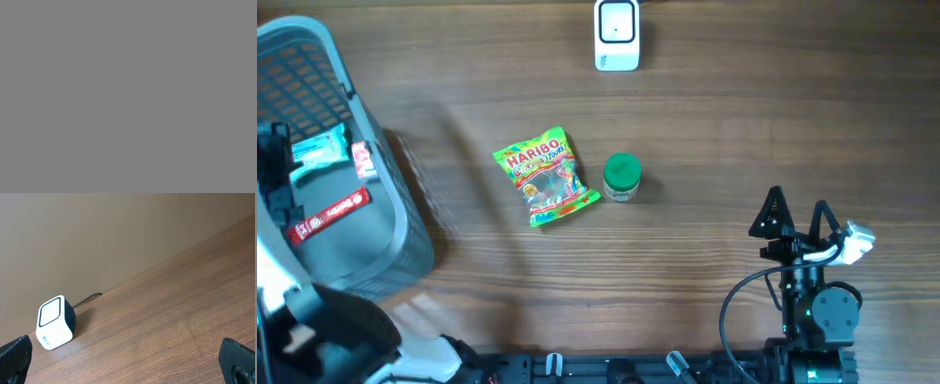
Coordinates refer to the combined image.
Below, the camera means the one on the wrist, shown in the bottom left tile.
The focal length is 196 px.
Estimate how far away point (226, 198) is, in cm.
57.2
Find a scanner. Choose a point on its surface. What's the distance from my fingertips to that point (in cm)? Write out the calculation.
Where the fingertips would meet: at (125, 346), depth ~ 9.5 cm
Scanner: at (55, 323), depth ~ 49.1 cm
Forward = object depth - fingertip depth = 49.1 - 9.5 = 39.6 cm
Right of the fingertips ~ -17.5 cm
Down from the fingertips ~ 8.8 cm
Distance = sqrt(forward**2 + right**2 + down**2) = sqrt(39.6**2 + (-17.5)**2 + 8.8**2) = 44.2 cm
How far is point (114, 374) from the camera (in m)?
0.336
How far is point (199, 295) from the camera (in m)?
0.400
